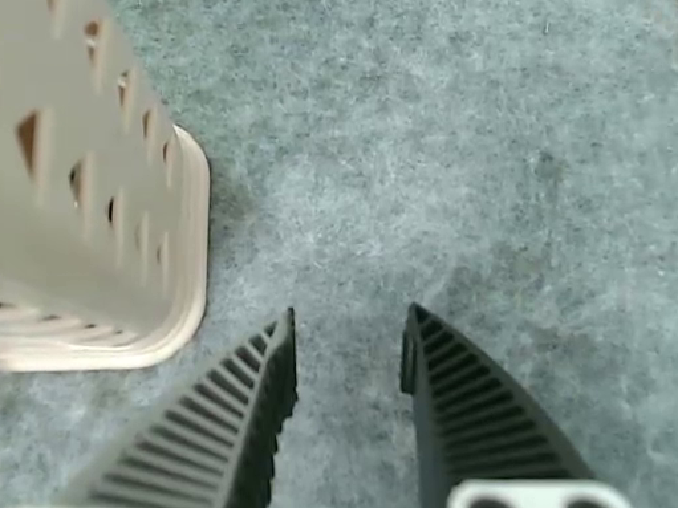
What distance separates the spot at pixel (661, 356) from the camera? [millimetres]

159 millimeters

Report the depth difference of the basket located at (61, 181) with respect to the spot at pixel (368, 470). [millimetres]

-62 millimeters

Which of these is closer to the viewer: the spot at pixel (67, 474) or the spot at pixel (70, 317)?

the spot at pixel (70, 317)

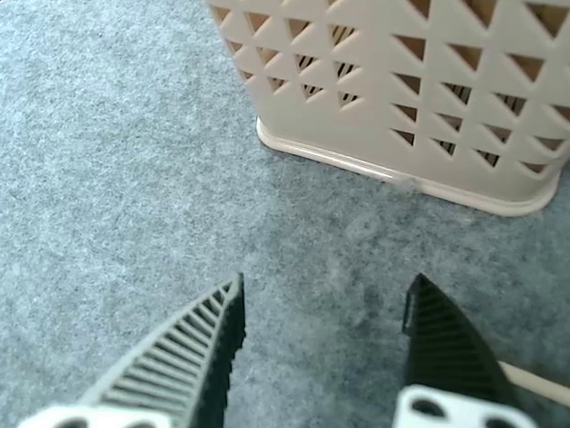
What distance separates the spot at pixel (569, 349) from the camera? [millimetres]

150 millimeters

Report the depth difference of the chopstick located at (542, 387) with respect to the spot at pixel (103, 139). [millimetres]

-105 millimeters

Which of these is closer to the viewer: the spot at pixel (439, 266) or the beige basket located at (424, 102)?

the beige basket located at (424, 102)

